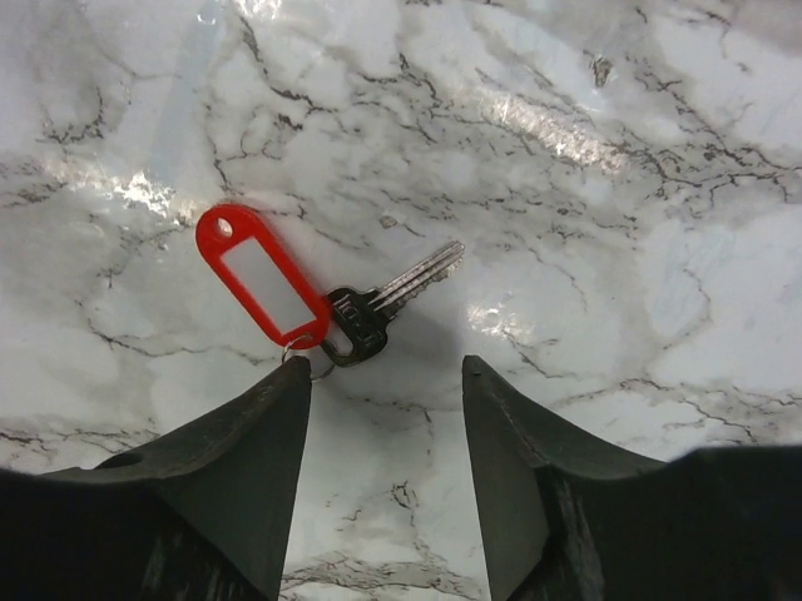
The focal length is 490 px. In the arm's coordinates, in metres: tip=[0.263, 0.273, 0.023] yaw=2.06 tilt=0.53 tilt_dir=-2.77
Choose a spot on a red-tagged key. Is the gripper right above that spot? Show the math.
Red-tagged key: at (238, 244)
Going straight down, the gripper lands at: (383, 355)
Offset right in the picture ≈ -0.041 m
Offset up in the picture ≈ 0.039 m
Picture right, in the arm's axes = (cos(yaw), sin(yaw)) = (cos(2.06), sin(2.06)) = (-0.470, 0.883)
Picture up, in the arm's axes = (-sin(yaw), cos(yaw)) = (-0.883, -0.470)
Move = offset right * picture right + offset up * picture up = -0.041 * (-0.470, 0.883) + 0.039 * (-0.883, -0.470) = (-0.015, -0.055) m
Goal = tip + move = (0.263, 0.273) + (-0.015, -0.055) = (0.248, 0.218) m
Length of the move = sqrt((-0.015)^2 + (-0.055)^2) = 0.057 m
Lined up (within 0.02 m)? 0.057 >= 0.02, so no
